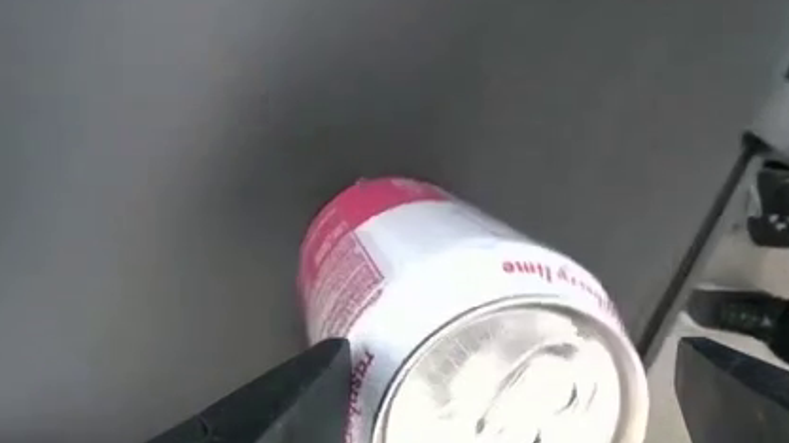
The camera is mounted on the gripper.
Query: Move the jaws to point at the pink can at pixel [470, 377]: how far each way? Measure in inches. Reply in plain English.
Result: Move the gripper 0.3 inches to the left and 0.1 inches down.
